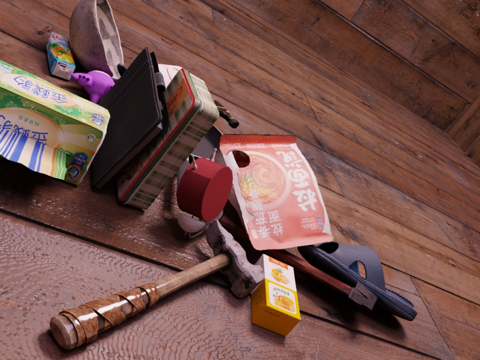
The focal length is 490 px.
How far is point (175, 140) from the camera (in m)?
0.722
